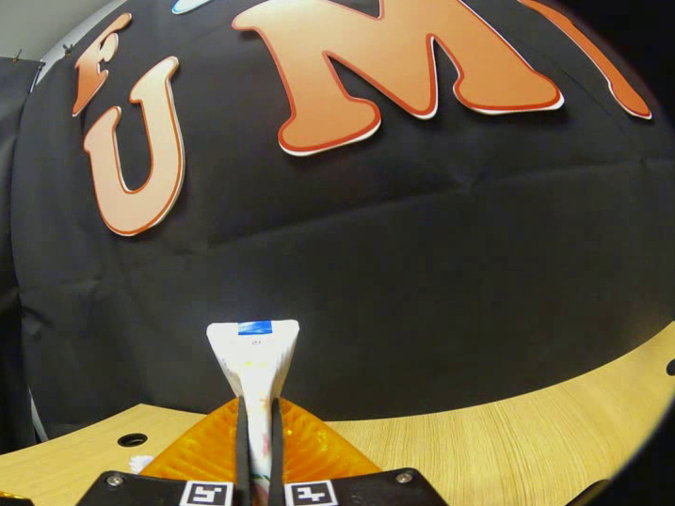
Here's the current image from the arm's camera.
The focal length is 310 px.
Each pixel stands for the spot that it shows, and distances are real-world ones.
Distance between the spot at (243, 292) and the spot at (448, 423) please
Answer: Somewhere around 36.0 centimeters.
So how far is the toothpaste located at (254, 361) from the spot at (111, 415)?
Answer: About 56.7 centimeters, straight-line.
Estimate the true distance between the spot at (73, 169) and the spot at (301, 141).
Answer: About 49.6 centimeters.
